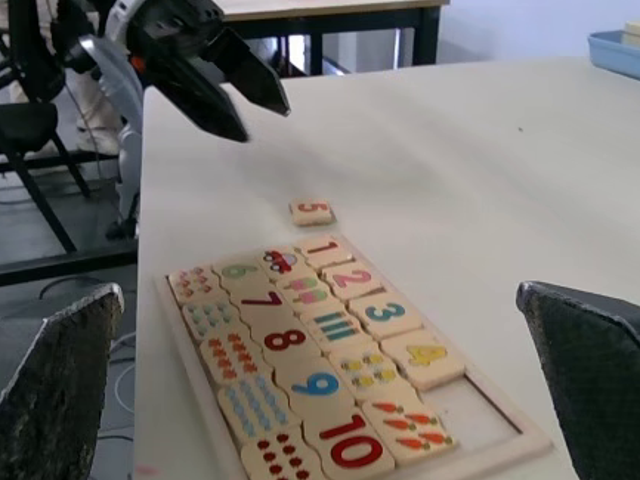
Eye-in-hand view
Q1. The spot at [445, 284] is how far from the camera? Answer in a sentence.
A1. The image puts the spot at [445, 284] at a depth of 341 millimeters.

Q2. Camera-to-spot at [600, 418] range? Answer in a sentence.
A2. Seen from the camera, the spot at [600, 418] lies at a depth of 83 millimeters.

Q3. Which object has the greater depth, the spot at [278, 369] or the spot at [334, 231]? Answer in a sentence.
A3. Ranking the spot at [278, 369] and the spot at [334, 231] by depth, the farther comes out as the spot at [334, 231].

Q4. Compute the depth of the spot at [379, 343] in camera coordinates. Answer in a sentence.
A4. The spot at [379, 343] sits 288 millimeters from the camera.

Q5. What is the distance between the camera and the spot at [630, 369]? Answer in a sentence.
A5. Relative to the camera, the spot at [630, 369] sits at a depth of 76 millimeters.

